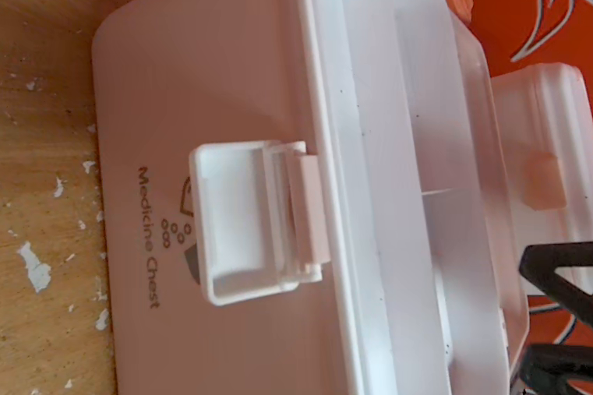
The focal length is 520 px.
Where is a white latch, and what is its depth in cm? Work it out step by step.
Location: (258, 182)
Endpoints: (197, 226), (325, 213)
Span in pixels = sqrt((325 - 197)^2 + (226 - 213)^2) = 129 px
True span: about 3.9 cm
Distance from the camera = focal length * true span / span in pixels = 520 * 3.9 / 129 = 15.7 cm
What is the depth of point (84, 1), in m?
0.257
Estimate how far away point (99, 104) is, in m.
0.247
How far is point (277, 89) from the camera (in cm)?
17.7
